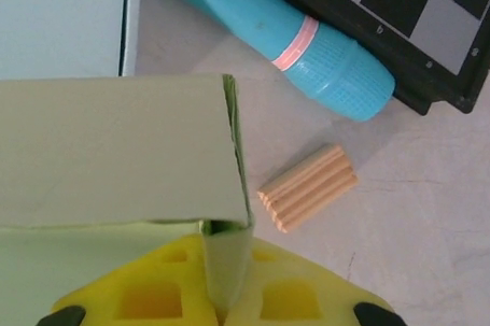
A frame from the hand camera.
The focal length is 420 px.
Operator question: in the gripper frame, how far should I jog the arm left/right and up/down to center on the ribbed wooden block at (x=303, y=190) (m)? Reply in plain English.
In the gripper's own frame, pointing the fingers straight at the ribbed wooden block at (x=303, y=190) calls for a shift of 0.055 meters right and 0.094 meters down.
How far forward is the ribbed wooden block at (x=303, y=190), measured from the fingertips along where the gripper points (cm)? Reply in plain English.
Along the gripper's pointing direction, the ribbed wooden block at (x=303, y=190) lies ahead of the fingertips by 14.3 centimeters.
